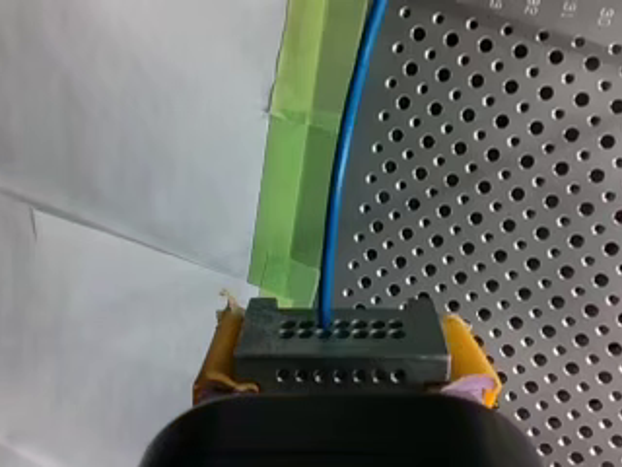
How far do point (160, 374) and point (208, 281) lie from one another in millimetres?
95

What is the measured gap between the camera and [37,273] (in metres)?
0.48

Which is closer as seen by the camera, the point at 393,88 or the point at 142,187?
the point at 393,88

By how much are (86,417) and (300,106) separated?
32.8 cm

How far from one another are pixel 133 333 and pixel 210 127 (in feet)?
0.59

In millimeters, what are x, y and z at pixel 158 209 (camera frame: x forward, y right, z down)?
(434, -112, -18)

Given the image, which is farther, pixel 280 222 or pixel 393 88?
pixel 280 222

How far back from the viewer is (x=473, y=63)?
34.8 centimetres

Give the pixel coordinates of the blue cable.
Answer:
(337, 195)

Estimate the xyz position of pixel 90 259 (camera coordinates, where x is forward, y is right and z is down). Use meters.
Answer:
(0.461, -0.171, 0.021)

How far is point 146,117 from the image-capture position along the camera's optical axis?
16.56 inches

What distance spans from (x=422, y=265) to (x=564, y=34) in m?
0.16

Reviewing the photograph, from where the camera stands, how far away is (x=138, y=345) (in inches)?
18.43

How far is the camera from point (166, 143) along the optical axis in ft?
1.38

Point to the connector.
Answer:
(341, 343)

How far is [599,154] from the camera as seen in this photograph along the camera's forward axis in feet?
1.11

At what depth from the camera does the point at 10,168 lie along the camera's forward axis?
476 mm

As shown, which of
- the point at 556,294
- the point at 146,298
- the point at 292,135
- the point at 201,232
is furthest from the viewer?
the point at 146,298

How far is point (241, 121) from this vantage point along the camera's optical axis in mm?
398
